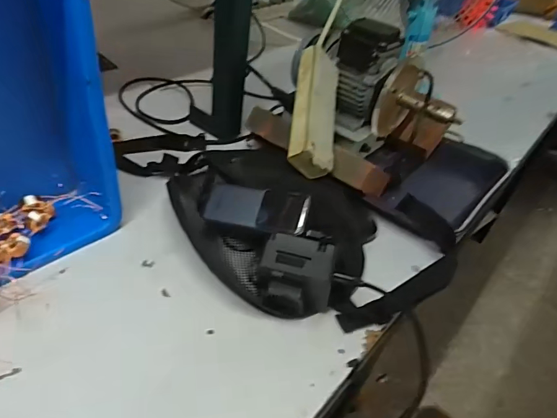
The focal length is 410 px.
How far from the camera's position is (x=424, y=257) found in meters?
0.521

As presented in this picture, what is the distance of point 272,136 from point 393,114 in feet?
0.622

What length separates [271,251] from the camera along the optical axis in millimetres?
428

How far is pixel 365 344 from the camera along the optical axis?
44.0 cm

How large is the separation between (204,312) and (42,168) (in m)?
0.260

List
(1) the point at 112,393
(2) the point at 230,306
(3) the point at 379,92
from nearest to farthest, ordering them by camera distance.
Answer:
(1) the point at 112,393 < (2) the point at 230,306 < (3) the point at 379,92

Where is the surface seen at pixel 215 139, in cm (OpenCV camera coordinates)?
(-10.5, -11.6, 68.7)

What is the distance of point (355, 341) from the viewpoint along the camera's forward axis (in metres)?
0.438

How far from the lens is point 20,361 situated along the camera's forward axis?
0.376m

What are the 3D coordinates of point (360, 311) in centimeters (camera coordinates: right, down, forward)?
(9.0, 11.2, 45.8)

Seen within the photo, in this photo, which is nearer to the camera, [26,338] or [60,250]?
[26,338]

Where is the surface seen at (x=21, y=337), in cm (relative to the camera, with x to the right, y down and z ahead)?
(-25.0, 12.5, 39.2)

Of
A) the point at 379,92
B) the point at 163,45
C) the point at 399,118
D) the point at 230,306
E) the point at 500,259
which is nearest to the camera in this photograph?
the point at 230,306

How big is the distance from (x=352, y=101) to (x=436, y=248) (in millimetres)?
255

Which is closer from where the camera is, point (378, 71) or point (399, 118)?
point (378, 71)

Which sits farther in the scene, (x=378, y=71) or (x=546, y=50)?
(x=546, y=50)

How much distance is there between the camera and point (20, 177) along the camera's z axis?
0.474m

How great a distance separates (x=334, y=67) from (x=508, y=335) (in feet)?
3.511

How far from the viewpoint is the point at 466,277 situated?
164.3 centimetres

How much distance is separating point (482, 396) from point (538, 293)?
1.694ft

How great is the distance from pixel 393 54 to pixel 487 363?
1.048 meters

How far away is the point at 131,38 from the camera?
4.281 ft

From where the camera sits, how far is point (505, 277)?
1.596m
